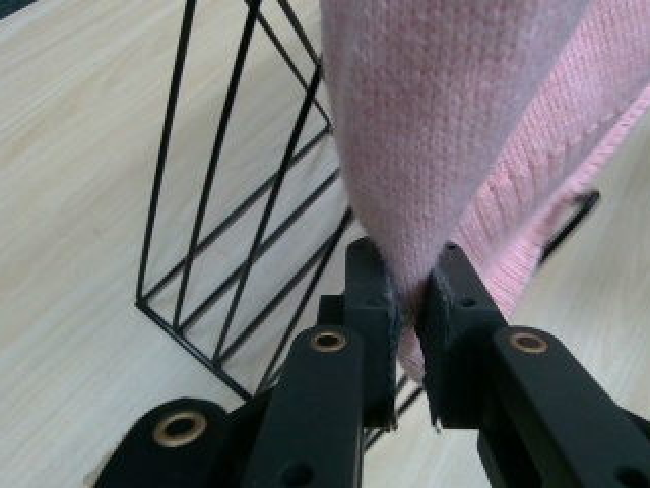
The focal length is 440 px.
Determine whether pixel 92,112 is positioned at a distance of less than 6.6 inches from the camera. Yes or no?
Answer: No
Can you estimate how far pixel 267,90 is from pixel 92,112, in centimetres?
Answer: Approx. 13.4 centimetres
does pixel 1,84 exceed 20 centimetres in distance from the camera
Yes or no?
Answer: Yes
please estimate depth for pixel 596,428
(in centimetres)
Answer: Approx. 5.0 centimetres
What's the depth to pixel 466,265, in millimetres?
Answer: Approx. 94 millimetres
